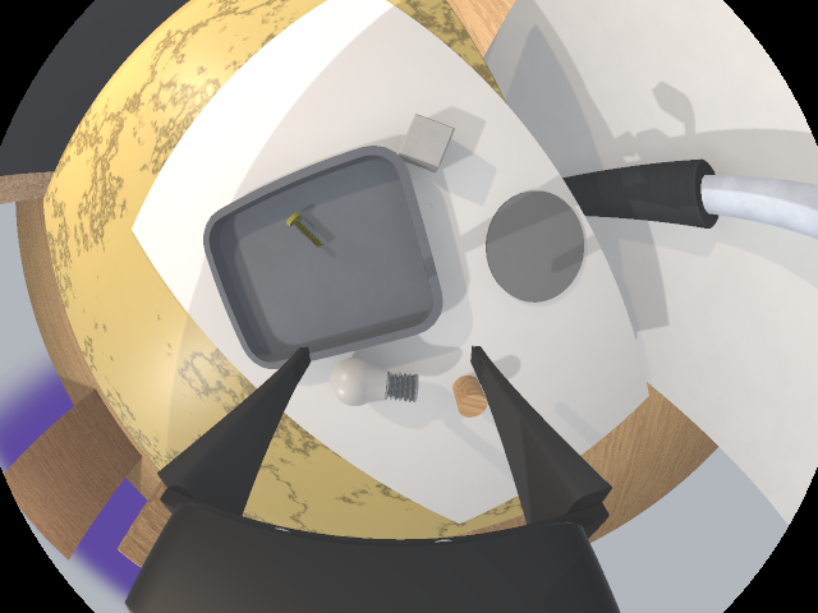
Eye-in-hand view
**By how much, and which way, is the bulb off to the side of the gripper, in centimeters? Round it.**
left 2

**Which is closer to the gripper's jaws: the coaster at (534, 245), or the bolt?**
bolt

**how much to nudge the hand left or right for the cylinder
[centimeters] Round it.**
right 6

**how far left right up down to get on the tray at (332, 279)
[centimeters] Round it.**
left 5, up 3

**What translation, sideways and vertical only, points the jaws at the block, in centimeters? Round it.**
right 2, up 13

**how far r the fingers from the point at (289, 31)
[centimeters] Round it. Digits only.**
30

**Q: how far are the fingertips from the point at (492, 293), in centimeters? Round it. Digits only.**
11

